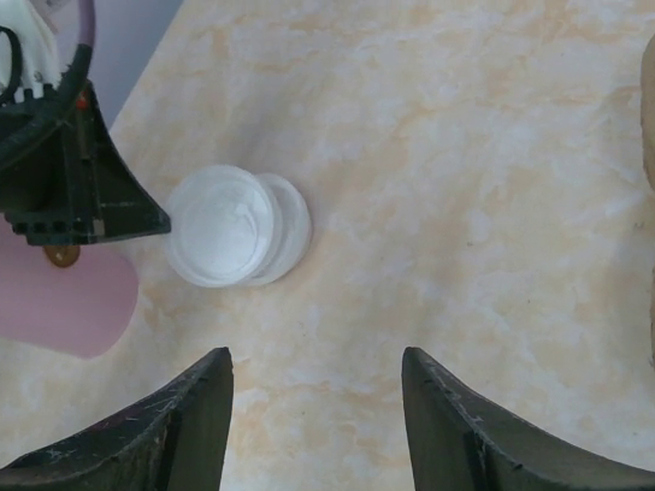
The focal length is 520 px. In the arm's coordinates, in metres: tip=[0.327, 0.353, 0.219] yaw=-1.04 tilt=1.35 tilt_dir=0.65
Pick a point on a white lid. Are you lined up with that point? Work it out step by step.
White lid: at (223, 206)
Spot straight below the gripper: (471, 452)
Error right in the picture ≈ -0.156 m
Error up in the picture ≈ 0.184 m
Picture right, in the arm's axes = (cos(yaw), sin(yaw)) = (cos(-1.04), sin(-1.04)) = (0.506, -0.862)
Picture up, in the arm's axes = (-sin(yaw), cos(yaw)) = (0.862, 0.506)
Move = error right × picture right + error up × picture up = -0.156 × (0.506, -0.862) + 0.184 × (0.862, 0.506) = (0.080, 0.228) m
Target = tip + move = (0.327, 0.353) + (0.080, 0.228) = (0.407, 0.581) m
Length of the move = √(0.080² + 0.228²) = 0.242 m
Lined up (within 0.02 m)? 0.242 ≥ 0.02, so no
